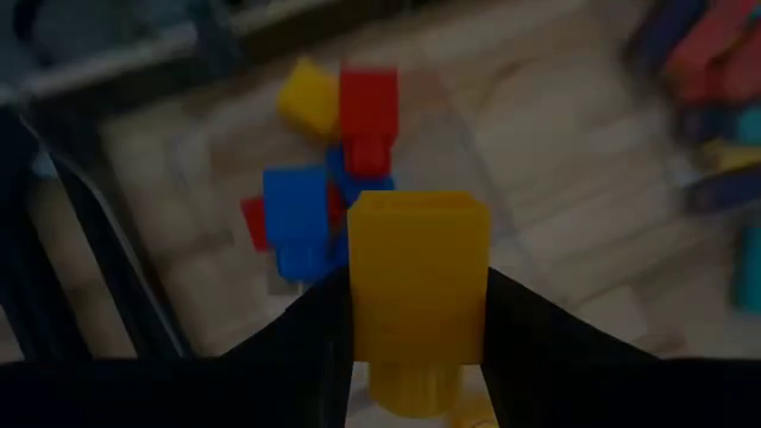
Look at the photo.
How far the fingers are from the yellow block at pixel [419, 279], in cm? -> 2.1
